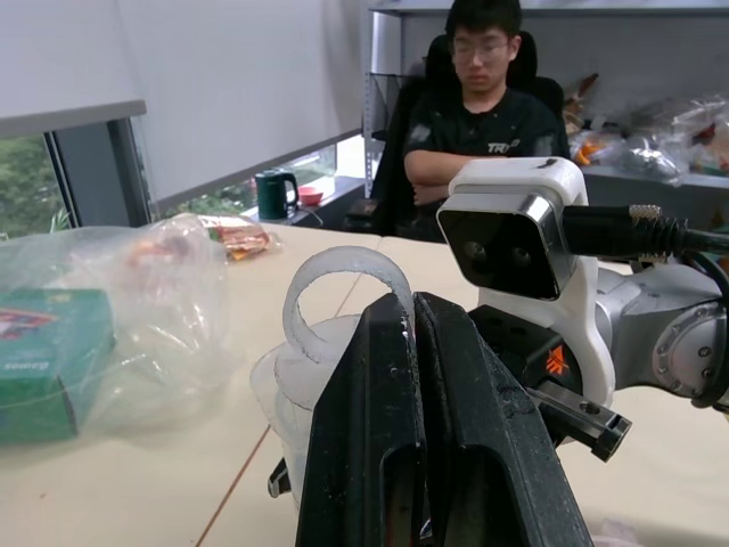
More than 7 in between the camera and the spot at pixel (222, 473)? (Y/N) Y.
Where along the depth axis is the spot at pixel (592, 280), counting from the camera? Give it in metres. 0.160 m.
